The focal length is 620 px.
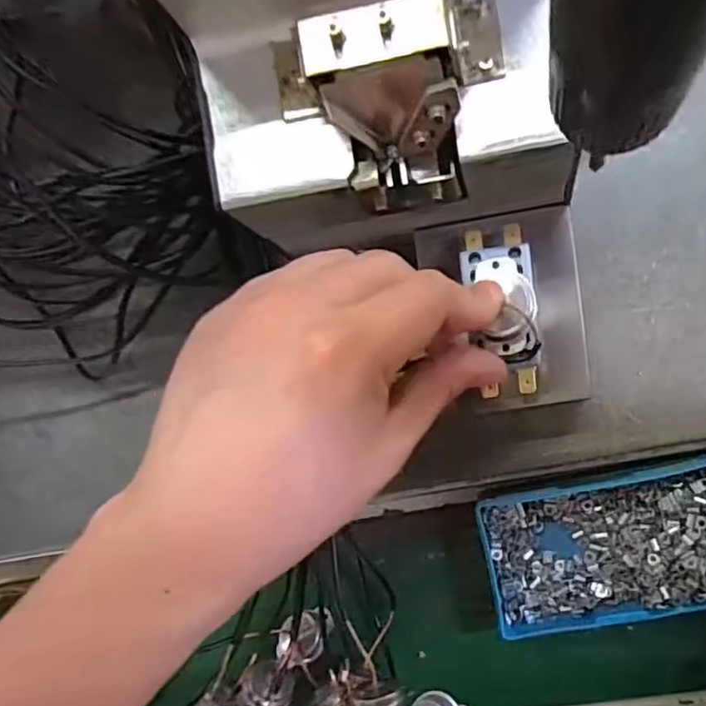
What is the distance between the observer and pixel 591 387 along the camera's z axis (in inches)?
10.51

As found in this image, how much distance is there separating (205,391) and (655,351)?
0.192m

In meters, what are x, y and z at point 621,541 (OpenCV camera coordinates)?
(0.131, 0.092, 0.277)

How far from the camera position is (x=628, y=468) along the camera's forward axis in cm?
27.3

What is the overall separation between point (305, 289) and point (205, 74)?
9.6 cm

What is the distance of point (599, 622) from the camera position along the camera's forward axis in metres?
0.264

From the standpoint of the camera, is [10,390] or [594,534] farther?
[10,390]

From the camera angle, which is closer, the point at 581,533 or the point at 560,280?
the point at 560,280

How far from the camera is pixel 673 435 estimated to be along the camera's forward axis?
0.844 feet

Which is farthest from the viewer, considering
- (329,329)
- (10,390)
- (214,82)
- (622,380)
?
(10,390)

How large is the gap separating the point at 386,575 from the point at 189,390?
0.170 meters

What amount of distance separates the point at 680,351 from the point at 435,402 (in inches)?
4.91

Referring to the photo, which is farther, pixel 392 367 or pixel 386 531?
pixel 386 531

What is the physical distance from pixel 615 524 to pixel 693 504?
0.037m

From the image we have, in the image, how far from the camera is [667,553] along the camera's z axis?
0.876 feet

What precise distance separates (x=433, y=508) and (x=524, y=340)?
0.123 meters

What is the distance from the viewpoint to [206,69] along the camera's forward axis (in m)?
0.240

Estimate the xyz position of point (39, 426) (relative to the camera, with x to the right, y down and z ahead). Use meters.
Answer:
(-0.156, 0.040, 0.338)

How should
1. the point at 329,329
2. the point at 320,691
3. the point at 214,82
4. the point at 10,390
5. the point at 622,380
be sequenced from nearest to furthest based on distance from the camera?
the point at 329,329 < the point at 214,82 < the point at 622,380 < the point at 320,691 < the point at 10,390

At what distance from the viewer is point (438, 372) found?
21.5 centimetres

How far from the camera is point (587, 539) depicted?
284mm

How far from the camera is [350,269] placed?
0.672ft

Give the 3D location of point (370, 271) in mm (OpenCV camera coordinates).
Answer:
(7, -25, 205)
